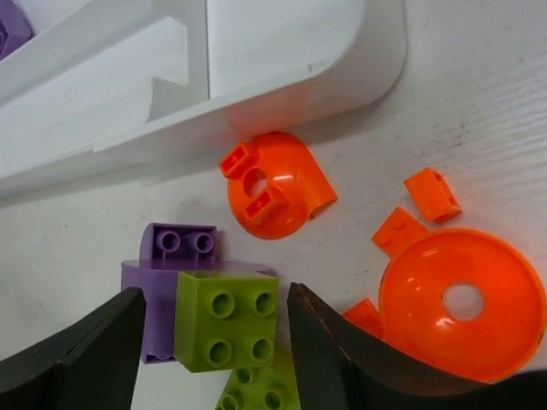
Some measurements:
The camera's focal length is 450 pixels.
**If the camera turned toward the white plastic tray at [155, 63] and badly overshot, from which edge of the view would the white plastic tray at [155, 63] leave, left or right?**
Right

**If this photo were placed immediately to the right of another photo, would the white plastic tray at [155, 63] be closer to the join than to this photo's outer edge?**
Yes

